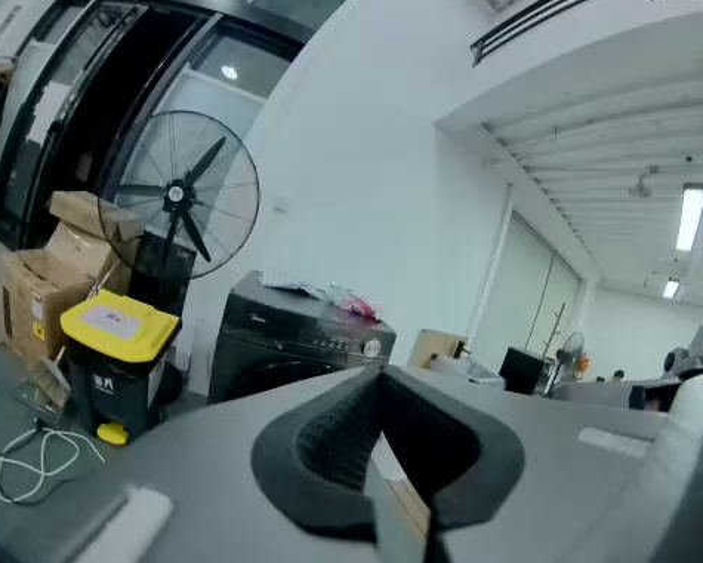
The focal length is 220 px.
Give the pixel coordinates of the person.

I can't see the person here.

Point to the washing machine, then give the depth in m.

(x=293, y=341), 0.68 m

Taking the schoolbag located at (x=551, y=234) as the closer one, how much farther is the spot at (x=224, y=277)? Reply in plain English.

This photo doesn't show any schoolbag.

